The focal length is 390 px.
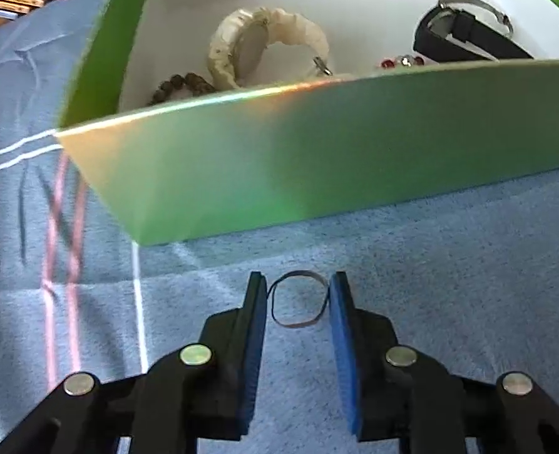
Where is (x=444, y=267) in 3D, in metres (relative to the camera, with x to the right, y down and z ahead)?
(0.065, 0.017, 0.143)

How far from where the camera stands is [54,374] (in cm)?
13.1

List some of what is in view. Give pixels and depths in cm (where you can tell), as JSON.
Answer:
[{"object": "thin ring", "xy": [296, 300]}, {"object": "box", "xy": [358, 151], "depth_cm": 12.1}, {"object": "watches", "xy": [260, 43], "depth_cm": 18.9}]

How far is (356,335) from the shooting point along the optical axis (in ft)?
0.29

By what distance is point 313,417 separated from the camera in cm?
12.1

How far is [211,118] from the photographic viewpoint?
3.90 inches

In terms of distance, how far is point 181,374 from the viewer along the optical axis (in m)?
0.07

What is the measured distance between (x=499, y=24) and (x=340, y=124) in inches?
8.53

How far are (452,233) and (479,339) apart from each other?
0.05 metres

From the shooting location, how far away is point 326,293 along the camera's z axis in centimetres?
14.3

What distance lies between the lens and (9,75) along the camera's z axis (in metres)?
0.24

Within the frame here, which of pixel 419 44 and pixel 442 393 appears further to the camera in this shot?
pixel 419 44

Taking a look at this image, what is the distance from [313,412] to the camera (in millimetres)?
122

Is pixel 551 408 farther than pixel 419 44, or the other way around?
pixel 419 44

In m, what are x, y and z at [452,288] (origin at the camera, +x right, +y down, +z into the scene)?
(0.067, 0.025, 0.138)

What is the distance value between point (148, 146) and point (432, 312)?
0.11m

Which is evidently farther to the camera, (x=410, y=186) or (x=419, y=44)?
(x=419, y=44)

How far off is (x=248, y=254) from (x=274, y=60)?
0.12m
